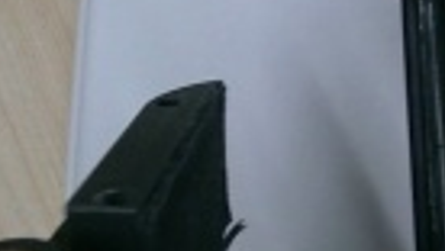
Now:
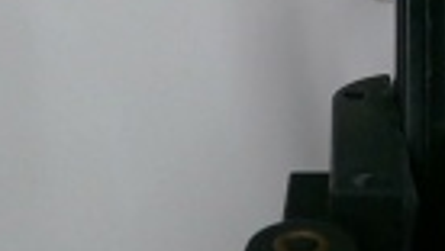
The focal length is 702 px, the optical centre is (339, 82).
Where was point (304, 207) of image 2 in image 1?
on the gripper
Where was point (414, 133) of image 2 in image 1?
on the gripper
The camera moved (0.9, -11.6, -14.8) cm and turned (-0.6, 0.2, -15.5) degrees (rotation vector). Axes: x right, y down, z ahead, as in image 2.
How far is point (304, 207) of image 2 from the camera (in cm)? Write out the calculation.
Match in image 1: it moves with the camera, so can't triangulate
Depth by eye ≈ 8.7 cm
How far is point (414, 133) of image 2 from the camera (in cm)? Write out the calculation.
Match in image 1: it moves with the camera, so can't triangulate
Depth by eye ≈ 9.4 cm
